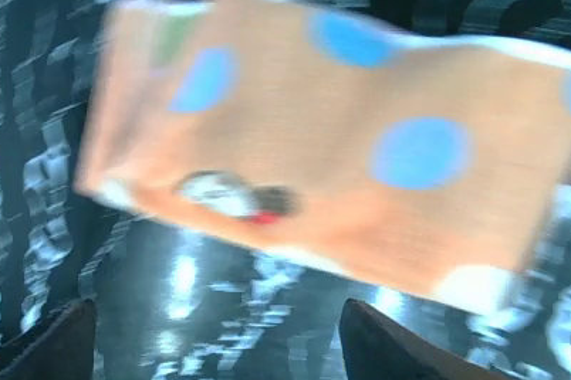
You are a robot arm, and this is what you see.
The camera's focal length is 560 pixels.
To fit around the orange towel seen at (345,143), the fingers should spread 13.6 cm.
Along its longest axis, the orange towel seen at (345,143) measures 25.8 cm.
